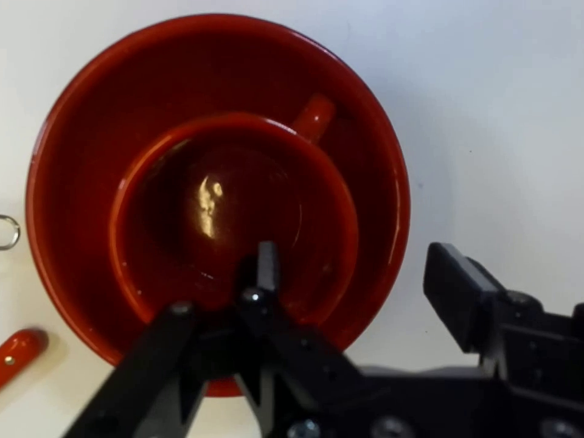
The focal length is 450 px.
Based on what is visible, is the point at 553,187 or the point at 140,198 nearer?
the point at 140,198

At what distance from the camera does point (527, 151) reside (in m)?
0.257

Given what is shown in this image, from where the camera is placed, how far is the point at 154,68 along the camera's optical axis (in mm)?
192

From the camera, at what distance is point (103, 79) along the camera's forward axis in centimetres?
18.4

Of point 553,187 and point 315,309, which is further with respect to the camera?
point 553,187

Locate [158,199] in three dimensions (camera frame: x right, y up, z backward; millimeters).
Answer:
(-63, 9, -208)

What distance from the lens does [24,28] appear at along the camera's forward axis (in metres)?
0.222

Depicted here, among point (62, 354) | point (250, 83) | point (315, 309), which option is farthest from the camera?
point (62, 354)

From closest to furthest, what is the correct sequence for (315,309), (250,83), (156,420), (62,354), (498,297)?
(156,420) → (498,297) → (315,309) → (250,83) → (62,354)

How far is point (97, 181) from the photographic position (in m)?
0.207

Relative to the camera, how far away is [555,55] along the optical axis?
0.827 ft

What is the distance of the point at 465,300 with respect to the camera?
0.143 meters

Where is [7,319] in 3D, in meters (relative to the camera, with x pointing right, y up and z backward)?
(-0.156, -0.055, -0.237)

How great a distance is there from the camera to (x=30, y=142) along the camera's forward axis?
0.228m

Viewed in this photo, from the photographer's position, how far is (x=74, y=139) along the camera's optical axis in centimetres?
19.2

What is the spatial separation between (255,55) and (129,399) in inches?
5.91

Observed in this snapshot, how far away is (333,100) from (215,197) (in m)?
0.079

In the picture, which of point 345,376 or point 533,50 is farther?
point 533,50

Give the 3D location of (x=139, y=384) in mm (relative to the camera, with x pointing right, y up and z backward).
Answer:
(-31, -33, -88)

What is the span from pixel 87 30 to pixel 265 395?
0.683ft

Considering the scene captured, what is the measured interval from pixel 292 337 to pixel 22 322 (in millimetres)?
205

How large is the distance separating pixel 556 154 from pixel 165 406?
25.5cm

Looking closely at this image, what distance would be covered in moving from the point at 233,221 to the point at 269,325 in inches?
4.97
